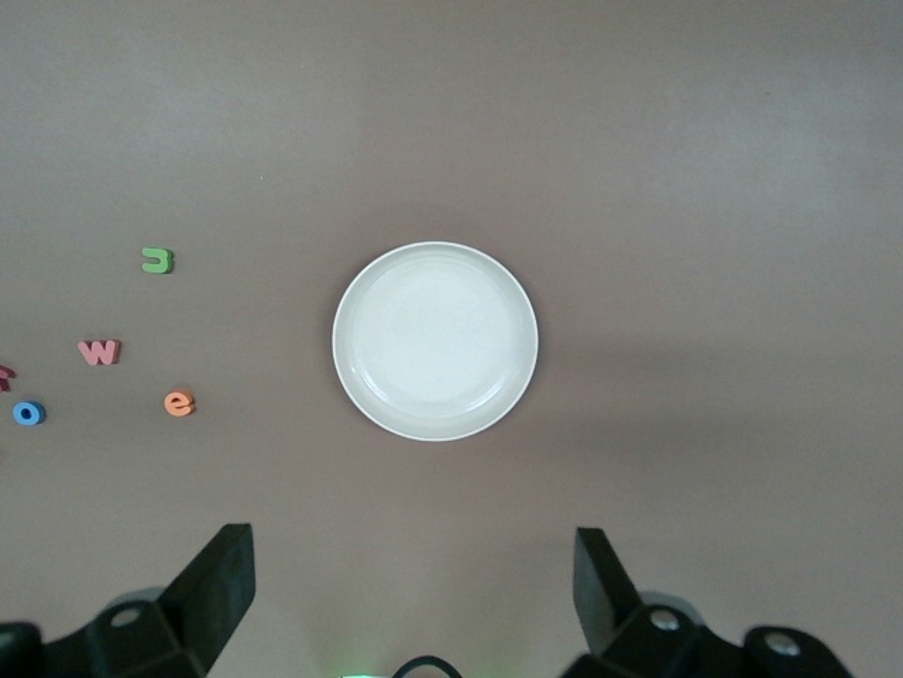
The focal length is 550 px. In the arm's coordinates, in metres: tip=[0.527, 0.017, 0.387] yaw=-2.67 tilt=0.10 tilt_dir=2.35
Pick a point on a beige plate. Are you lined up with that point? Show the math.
Beige plate: pixel (435, 339)
Spot straight below the gripper: (428, 321)
Error right in the image ≈ 0.006 m
Error up in the image ≈ -0.019 m
Image right, in the arm's axes = (cos(yaw), sin(yaw)) = (cos(-2.67), sin(-2.67)) = (-0.891, -0.454)
Image up, in the arm's axes = (-sin(yaw), cos(yaw)) = (0.454, -0.891)
Move = error right · image right + error up · image up = 0.006 · (-0.891, -0.454) + (-0.019) · (0.454, -0.891) = (-0.014, 0.014) m
New position = tip + move = (0.527, 0.017) + (-0.014, 0.014) = (0.513, 0.031) m
Length of the move = √((-0.014)² + 0.014²) = 0.01980 m
Lined up (within 0.02 m)? 0.01980 < 0.02, so yes
